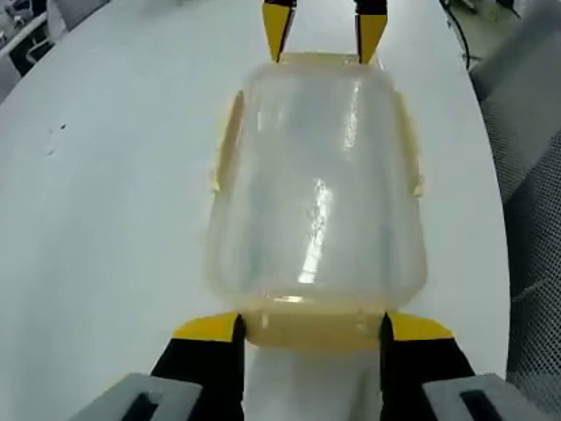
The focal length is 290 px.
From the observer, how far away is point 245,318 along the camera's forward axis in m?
0.114

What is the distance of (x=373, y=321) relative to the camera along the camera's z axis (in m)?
0.109

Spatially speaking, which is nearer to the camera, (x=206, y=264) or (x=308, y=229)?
(x=308, y=229)

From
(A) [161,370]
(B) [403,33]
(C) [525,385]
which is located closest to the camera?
(A) [161,370]

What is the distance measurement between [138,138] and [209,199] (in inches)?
5.53

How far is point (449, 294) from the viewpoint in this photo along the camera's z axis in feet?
0.586

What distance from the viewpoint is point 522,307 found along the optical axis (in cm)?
17.1

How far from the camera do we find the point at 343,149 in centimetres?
20.3

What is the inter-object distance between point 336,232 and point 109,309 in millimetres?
205

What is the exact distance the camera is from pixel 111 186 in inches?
10.84

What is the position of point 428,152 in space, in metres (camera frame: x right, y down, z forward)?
(0.140, -0.054, 0.242)

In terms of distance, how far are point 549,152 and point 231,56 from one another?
42.2 centimetres

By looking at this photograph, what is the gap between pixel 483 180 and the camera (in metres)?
0.217

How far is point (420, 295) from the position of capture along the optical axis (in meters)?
0.178

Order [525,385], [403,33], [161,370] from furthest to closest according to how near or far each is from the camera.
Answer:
[403,33] > [525,385] > [161,370]

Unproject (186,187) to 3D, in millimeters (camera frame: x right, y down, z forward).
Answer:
(-89, -20, 259)

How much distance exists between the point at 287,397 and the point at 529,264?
0.231m

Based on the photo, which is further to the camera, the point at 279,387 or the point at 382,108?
the point at 382,108

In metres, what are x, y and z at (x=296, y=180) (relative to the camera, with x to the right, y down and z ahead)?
(0.011, -0.021, 0.199)

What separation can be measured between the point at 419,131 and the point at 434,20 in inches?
12.62

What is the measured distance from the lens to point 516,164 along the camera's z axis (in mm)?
232

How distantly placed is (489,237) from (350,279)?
131 mm

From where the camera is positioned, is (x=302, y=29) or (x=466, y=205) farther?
(x=302, y=29)
